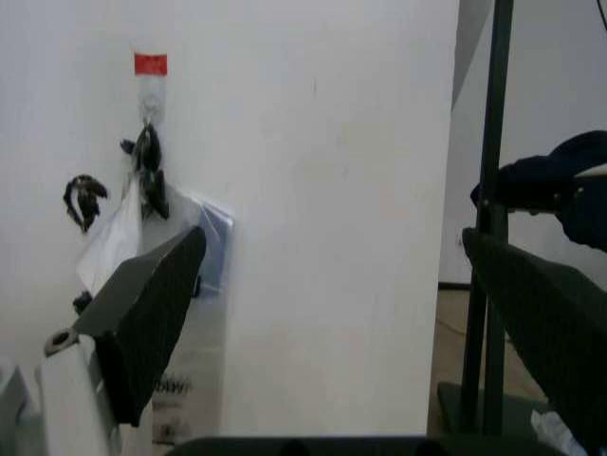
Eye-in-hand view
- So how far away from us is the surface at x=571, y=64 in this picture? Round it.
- 168 centimeters
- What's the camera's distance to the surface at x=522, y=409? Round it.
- 95 centimeters
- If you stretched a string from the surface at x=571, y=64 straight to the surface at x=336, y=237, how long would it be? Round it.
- 195 centimeters
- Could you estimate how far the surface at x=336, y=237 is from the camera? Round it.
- 54 centimeters
